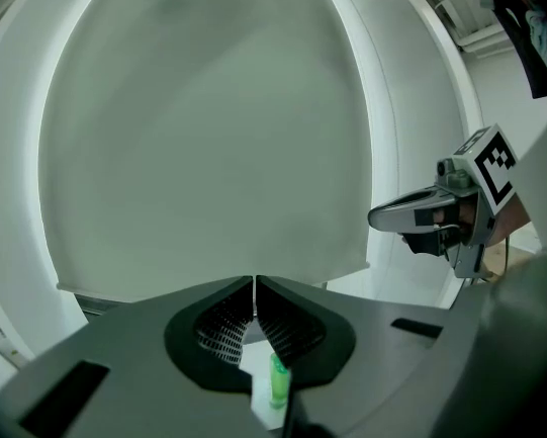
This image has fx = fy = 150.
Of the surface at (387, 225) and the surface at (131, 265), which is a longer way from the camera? It would be the surface at (131, 265).
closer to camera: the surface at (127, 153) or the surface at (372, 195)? Looks like the surface at (127, 153).
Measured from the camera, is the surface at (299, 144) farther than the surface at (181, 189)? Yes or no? yes
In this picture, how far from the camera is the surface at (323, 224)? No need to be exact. The camera is 321 mm from the surface at (323, 224).
